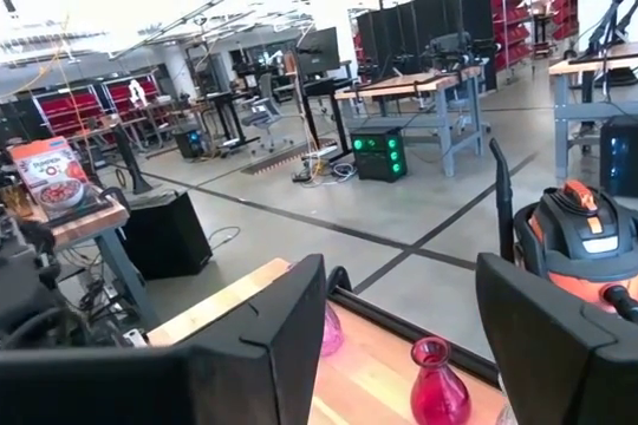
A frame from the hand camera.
(1) What lateral and vertical jog brings the TCP onto the line toward the pink bottle vase at pixel (440,399)?
Solution: 7.8 centimetres right / 28.7 centimetres down
(2) In gripper-forward terms, how far away is the pink bottle vase at pixel (440,399) from the tips?
Solution: 22.5 centimetres
